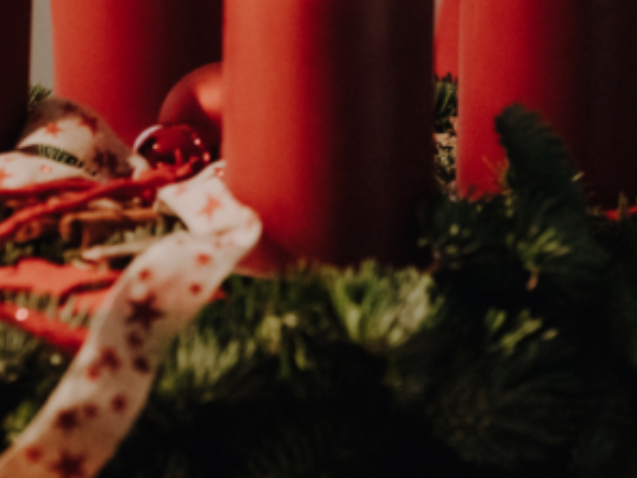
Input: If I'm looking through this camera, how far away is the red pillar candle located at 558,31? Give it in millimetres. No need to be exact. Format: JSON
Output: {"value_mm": 756}
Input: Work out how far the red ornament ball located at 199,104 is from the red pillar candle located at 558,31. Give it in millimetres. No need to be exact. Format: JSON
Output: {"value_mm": 135}
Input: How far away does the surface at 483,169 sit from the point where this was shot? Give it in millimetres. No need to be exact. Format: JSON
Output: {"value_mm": 776}
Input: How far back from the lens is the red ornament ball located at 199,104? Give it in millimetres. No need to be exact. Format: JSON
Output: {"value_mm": 801}
